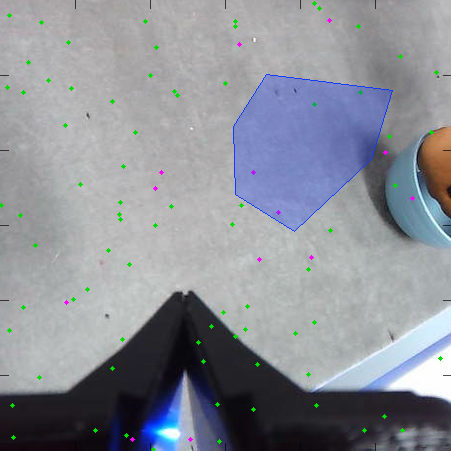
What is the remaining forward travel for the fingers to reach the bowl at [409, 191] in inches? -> approx. 11.4 inches
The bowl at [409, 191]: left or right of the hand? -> right
